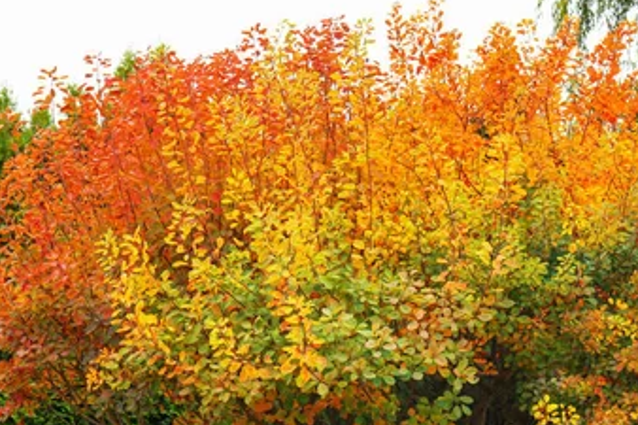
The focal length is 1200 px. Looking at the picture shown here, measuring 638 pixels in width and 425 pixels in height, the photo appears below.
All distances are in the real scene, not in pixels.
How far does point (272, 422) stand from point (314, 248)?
1115 mm

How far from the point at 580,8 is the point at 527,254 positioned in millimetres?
6800

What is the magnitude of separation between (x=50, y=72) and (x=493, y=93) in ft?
8.95

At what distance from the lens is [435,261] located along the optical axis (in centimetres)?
654

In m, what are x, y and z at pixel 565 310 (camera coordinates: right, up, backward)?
(1.37, -0.55, -6.68)

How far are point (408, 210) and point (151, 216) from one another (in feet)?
5.20

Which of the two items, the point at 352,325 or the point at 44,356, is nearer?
the point at 352,325

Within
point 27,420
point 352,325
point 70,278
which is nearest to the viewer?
point 352,325

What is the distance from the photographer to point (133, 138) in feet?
23.9

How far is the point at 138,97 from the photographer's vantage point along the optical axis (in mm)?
7312

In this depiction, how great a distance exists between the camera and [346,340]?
6.00 metres

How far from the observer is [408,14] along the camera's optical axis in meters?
7.27

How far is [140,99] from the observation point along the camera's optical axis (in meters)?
7.31

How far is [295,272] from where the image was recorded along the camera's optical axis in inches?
240

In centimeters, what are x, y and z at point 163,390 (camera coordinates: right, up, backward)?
(-90, -103, -692)

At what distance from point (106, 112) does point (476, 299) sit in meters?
2.89

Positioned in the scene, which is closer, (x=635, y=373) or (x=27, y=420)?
(x=635, y=373)

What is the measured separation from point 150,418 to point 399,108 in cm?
541

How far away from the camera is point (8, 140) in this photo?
36.7ft

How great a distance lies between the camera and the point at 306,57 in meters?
7.11

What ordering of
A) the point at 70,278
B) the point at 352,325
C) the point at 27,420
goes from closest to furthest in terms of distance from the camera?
the point at 352,325, the point at 70,278, the point at 27,420

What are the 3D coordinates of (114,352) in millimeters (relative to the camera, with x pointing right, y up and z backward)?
(-1195, -815, -6986)

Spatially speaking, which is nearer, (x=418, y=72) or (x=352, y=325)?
(x=352, y=325)
